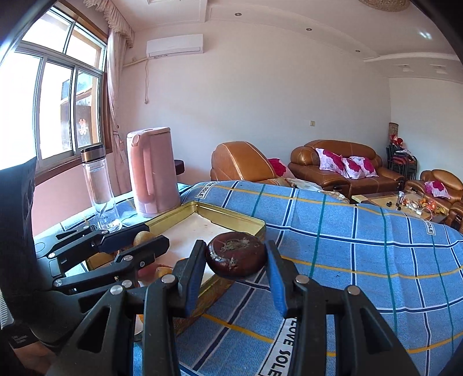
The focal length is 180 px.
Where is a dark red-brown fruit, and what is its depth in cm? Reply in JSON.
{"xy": [233, 255], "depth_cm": 10.0}
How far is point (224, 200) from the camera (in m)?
0.44
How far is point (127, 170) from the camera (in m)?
1.98
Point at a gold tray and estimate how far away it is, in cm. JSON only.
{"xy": [213, 289], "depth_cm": 19.9}
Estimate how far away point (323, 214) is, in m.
0.34
